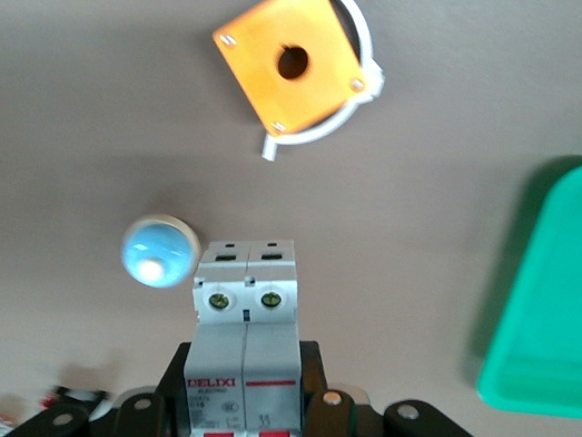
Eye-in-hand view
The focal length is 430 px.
Which of the point at column 278, row 59 and the point at column 312, row 280 is at the greater distance from the camera?
=> point at column 312, row 280
Which of the point at column 432, row 7 and the point at column 392, row 244 is at the greater distance from the camera?
=> point at column 392, row 244
Which of the point at column 404, row 198 and the point at column 301, row 37 is at the greater distance from the camera?
=> point at column 404, row 198
How far from the camera would you say the point at column 325, row 300 is in centimeters?
=> 42.4
